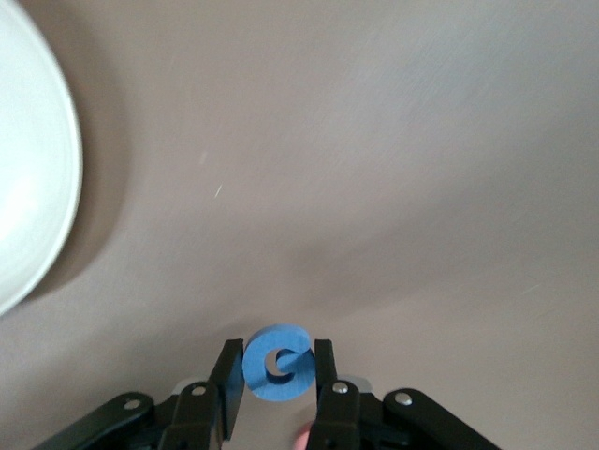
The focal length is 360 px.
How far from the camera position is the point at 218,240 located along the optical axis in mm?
207

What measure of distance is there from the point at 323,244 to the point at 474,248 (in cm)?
8.8

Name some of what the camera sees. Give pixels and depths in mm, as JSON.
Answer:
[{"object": "blue round letter", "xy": [278, 364], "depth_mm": 157}]

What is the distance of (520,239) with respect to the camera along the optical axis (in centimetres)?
21.0

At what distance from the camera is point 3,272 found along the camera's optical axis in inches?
7.65

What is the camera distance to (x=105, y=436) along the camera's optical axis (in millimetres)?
95

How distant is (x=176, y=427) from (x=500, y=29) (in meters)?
0.237

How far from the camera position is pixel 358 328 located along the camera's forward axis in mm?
215

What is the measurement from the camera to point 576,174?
0.206 meters

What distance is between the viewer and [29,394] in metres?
0.217

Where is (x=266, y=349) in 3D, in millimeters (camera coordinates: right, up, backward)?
(-15, -52, -155)

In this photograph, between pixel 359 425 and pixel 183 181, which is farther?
pixel 183 181

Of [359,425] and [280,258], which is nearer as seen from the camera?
[359,425]

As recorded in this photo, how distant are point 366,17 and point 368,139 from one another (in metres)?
0.065

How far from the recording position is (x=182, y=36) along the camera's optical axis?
19.5 centimetres

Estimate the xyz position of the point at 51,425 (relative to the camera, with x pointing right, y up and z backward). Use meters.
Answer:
(-0.153, -0.121, -0.220)

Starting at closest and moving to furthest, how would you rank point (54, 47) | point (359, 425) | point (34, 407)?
point (359, 425), point (54, 47), point (34, 407)

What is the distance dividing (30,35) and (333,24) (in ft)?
0.498
